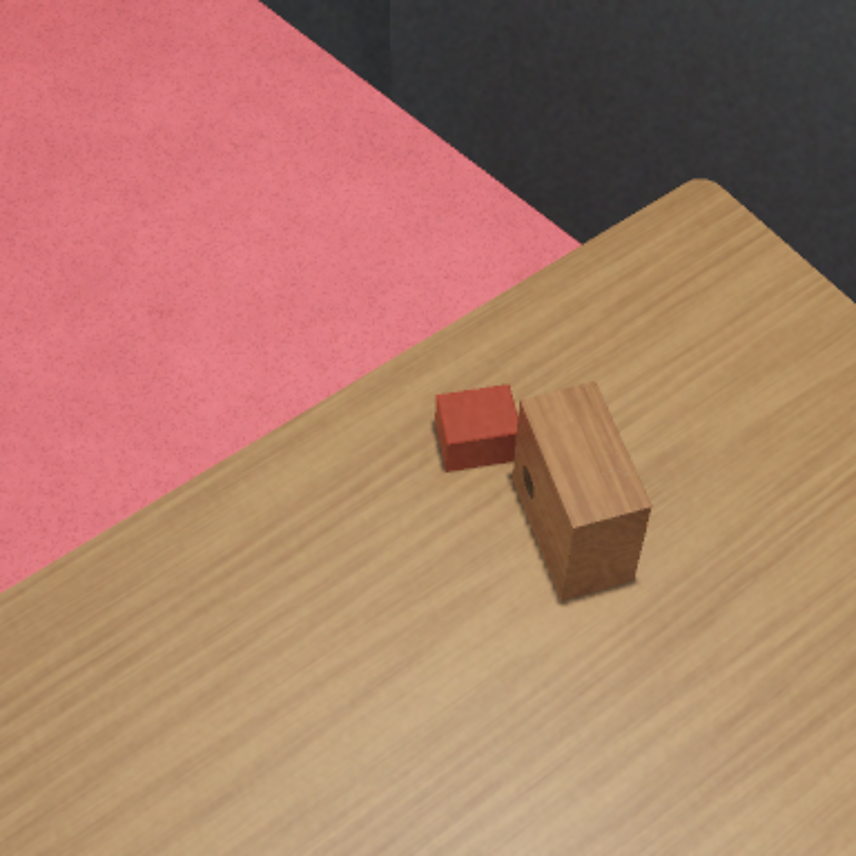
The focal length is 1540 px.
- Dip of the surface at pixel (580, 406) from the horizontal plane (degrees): 0
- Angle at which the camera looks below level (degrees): 56
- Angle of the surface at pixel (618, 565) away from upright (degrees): 0
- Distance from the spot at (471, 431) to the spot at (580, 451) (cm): 8.6
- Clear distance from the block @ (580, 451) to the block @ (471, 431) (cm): 1.0
